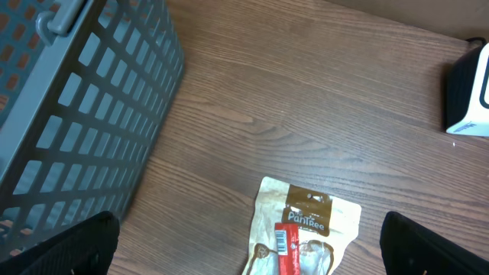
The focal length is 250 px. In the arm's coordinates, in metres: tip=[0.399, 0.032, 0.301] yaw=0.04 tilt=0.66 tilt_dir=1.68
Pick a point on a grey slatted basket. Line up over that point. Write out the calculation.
Grey slatted basket: pixel (84, 122)
Going straight down, the gripper lands at: (254, 199)
Error right in the image: about -0.147 m
Error up in the image: about 0.070 m
Image right, in the arm's axes = (cos(yaw), sin(yaw)) = (cos(0.04), sin(0.04)) = (0.999, 0.040)
Image up, in the arm's axes = (-sin(yaw), cos(yaw)) = (-0.040, 0.999)
Move = error right * image right + error up * image up = -0.147 * (0.999, 0.040) + 0.070 * (-0.040, 0.999) = (-0.150, 0.064) m
New position = tip + move = (0.399, 0.032) + (-0.150, 0.064) = (0.249, 0.096) m
Distance to move = sqrt((-0.150)^2 + 0.064^2) = 0.163 m
Lined up before the move (within 0.02 m)? 0.163 >= 0.02, so no
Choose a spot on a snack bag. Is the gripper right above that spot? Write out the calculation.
Snack bag: pixel (304, 224)
Going straight down, the gripper lands at: (254, 199)
Error right in the image: about 0.073 m
Error up in the image: about -0.035 m
Image right, in the arm's axes = (cos(yaw), sin(yaw)) = (cos(0.04), sin(0.04)) = (0.999, 0.040)
Image up, in the arm's axes = (-sin(yaw), cos(yaw)) = (-0.040, 0.999)
Move = error right * image right + error up * image up = 0.073 * (0.999, 0.040) + (-0.035) * (-0.040, 0.999) = (0.074, -0.032) m
New position = tip + move = (0.399, 0.032) + (0.074, -0.032) = (0.473, 0.000) m
Distance to move = sqrt(0.074^2 + (-0.032)^2) = 0.081 m
Lined up (within 0.02 m)? 0.081 >= 0.02, so no
